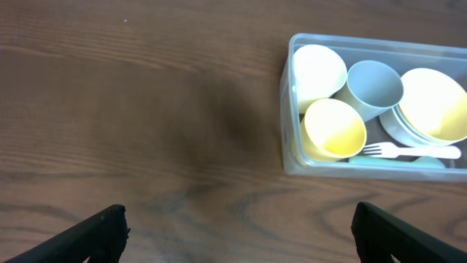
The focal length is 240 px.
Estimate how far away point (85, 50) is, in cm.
39.6
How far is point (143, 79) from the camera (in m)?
0.385
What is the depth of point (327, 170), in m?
0.281
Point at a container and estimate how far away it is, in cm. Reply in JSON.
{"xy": [406, 57], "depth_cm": 34.8}
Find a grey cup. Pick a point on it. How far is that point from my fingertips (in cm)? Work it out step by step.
Where the fingertips would meet: pixel (233, 215), depth: about 9.5 cm
Grey cup: pixel (372, 91), depth: about 34.6 cm
Forward = object depth - fingertip depth = 34.6 - 9.5 = 25.1 cm
Right of the fingertips: about 20.2 cm
Down from the fingertips: about -9.3 cm
Straight-line distance = sqrt(forward^2 + right^2 + down^2) = sqrt(25.1^2 + 20.2^2 + (-9.3)^2) = 33.5 cm
